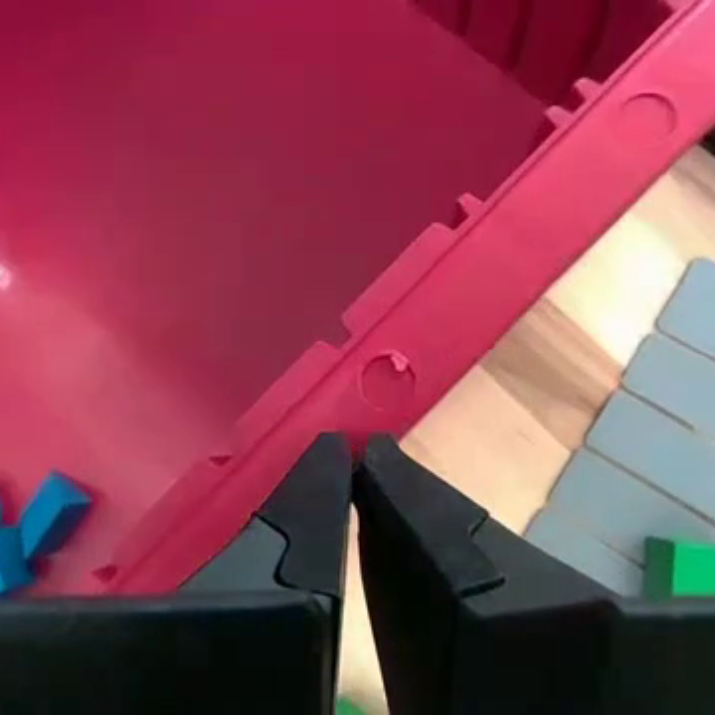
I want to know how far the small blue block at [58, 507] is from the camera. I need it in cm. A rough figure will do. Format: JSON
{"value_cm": 31}

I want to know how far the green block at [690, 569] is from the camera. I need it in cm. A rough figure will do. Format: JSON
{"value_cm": 25}

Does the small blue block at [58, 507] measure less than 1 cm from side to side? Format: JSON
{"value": false}

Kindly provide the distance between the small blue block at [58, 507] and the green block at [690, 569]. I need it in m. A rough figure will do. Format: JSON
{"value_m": 0.28}

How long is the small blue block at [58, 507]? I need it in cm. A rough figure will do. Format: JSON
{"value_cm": 4}

